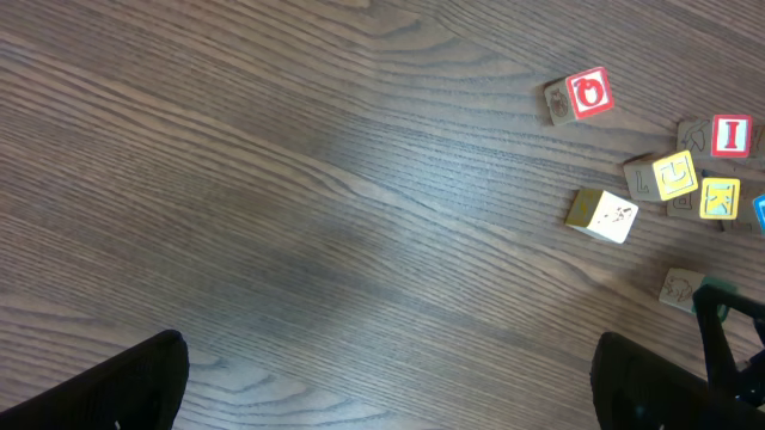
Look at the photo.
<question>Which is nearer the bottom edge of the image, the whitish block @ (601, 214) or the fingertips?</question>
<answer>The fingertips are nearer the bottom of the image than the whitish block @ (601, 214).</answer>
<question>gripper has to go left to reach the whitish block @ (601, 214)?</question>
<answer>no</answer>
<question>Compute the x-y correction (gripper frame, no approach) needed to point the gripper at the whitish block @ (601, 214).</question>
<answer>Move the gripper 6.1 inches right and 1.8 inches down.</answer>
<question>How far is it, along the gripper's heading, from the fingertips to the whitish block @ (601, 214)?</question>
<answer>Looks like 6.9 inches.</answer>
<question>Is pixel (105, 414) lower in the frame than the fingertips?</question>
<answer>Yes.</answer>
